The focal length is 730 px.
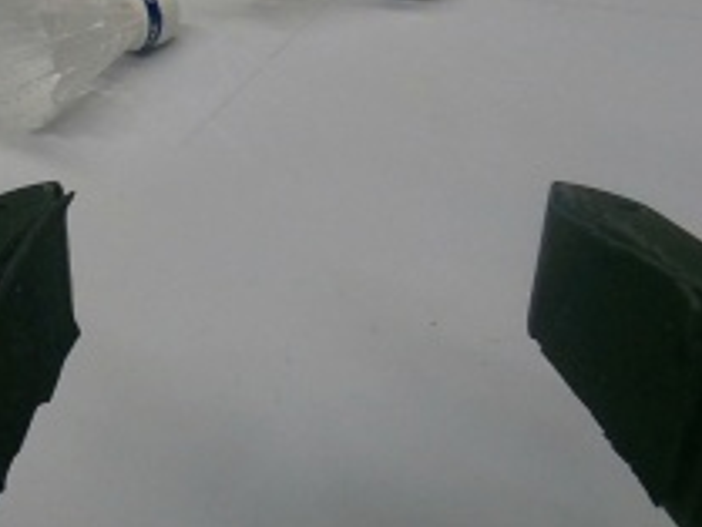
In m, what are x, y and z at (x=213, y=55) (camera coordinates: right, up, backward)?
(-0.053, 0.080, -0.273)

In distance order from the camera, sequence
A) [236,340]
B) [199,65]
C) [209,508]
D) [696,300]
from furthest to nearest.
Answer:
[199,65], [236,340], [209,508], [696,300]

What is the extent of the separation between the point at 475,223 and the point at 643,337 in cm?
12.2

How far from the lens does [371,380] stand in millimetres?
167

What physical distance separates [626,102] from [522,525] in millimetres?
151

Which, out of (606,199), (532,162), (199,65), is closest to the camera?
(606,199)

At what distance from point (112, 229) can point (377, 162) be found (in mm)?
82

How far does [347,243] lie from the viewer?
0.199m

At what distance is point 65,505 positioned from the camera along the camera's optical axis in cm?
14.5

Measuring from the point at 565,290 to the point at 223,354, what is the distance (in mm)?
96

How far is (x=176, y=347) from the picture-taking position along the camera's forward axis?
17.3 centimetres

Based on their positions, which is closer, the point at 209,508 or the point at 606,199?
the point at 606,199

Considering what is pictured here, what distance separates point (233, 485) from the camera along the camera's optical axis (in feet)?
0.488

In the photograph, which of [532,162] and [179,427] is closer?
[179,427]

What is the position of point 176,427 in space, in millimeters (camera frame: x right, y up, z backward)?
(-38, -36, -158)

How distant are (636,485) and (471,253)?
67 mm

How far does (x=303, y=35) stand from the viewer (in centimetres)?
28.2

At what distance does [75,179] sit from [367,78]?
4.21 inches

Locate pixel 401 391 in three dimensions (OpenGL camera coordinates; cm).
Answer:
(1.0, -2.8, -16.5)

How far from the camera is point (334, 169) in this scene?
22.2cm

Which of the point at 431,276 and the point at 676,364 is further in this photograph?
the point at 431,276

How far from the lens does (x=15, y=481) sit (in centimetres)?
14.8

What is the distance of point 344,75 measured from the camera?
25.9 cm
